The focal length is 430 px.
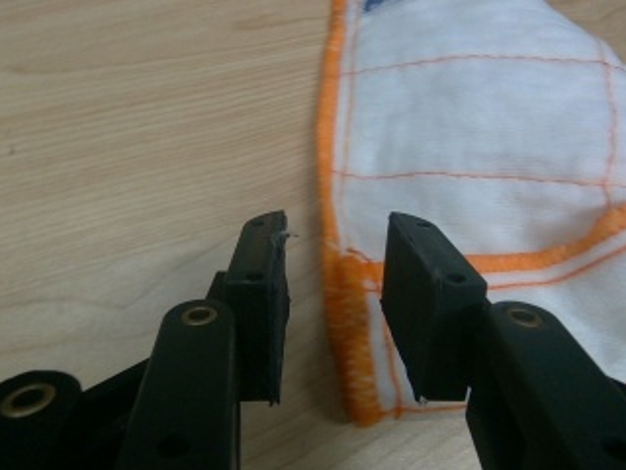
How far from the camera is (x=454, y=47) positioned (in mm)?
190

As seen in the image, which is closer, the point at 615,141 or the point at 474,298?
the point at 474,298

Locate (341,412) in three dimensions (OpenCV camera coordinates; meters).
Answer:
(0.008, 0.051, 0.123)

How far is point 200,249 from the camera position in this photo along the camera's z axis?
0.458 ft

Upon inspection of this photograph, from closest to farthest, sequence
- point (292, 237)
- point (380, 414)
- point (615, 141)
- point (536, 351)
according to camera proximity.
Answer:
point (536, 351), point (380, 414), point (292, 237), point (615, 141)

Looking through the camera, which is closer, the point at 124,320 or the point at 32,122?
the point at 124,320

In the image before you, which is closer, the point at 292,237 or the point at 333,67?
the point at 292,237

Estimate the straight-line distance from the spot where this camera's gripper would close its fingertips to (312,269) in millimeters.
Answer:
28

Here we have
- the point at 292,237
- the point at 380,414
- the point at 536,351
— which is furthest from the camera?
the point at 292,237

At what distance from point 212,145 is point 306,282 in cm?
6.3

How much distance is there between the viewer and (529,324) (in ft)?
0.236

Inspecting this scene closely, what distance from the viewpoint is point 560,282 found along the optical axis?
0.146 metres

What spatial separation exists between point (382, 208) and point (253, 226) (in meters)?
0.066

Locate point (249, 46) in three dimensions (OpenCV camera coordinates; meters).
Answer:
(-0.028, -0.081, 0.181)

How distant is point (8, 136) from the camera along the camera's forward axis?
15.1cm

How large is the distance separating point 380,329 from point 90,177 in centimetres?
11.2

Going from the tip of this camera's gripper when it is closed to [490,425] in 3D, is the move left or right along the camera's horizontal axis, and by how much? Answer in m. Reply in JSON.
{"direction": "right", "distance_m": 0.024}

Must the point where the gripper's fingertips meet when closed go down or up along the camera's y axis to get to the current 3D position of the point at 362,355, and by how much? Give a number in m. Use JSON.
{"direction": "down", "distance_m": 0.028}

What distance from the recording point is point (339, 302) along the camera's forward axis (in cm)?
13.2

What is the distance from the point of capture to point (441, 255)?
86 millimetres

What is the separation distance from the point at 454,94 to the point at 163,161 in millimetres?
120

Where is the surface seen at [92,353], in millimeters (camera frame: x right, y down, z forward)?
(-65, 35, 123)

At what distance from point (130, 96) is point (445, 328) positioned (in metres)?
0.147

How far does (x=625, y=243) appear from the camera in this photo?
0.493 ft

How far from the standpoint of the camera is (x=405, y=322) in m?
0.092

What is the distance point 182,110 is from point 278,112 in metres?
0.037

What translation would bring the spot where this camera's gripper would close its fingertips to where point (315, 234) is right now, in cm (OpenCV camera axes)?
(-0.5, -0.8, 3.2)
